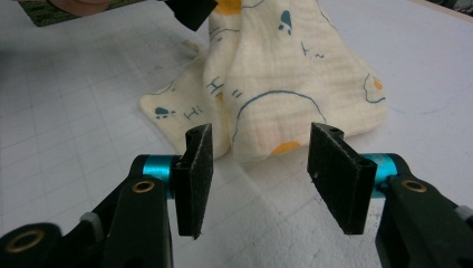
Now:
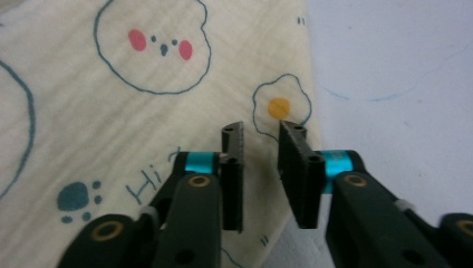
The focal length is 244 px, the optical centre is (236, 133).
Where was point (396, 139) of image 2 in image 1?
[443, 133]
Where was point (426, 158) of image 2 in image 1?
[467, 143]
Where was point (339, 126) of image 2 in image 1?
[405, 127]
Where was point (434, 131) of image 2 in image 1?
[466, 128]
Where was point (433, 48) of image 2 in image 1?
[449, 85]
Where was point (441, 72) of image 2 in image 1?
[459, 97]
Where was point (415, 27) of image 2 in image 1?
[433, 74]
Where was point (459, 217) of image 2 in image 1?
on the gripper
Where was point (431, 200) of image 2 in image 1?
out of view
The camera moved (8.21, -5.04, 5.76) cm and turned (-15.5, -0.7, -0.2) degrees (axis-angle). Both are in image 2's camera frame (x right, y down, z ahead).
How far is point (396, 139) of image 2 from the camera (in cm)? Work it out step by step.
Same point in image 1: (443, 133)
Lens distortion: small
Without the rotation = (443, 133) rotated by (15.5, 0.7, 0.2) degrees = (456, 66)
Parallax in y = 66 - 139 = -73 px
Pixels from centre = 66 - 133 = -67 px
Depth = (focal length × move down - pixels from centre × move ahead) / parallax = (244 × (-5.04) - (-67) × 5.76) / (-73) = (-1229.76 - (-385.92)) / (-73) = -843.84 / (-73) = 11.6 cm
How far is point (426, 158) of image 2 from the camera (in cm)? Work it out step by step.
Same point in image 1: (467, 143)
Lens distortion: small
Without the rotation = (467, 143) rotated by (15.5, 0.7, 0.2) degrees = (479, 77)
Parallax in y = 77 - 158 = -81 px
Pixels from centre = 77 - 133 = -56 px
Depth = (focal length × move down - pixels from centre × move ahead) / parallax = (244 × (-5.04) - (-56) × 5.76) / (-81) = (-1229.76 - (-322.56)) / (-81) = -907.2 / (-81) = 11.2 cm
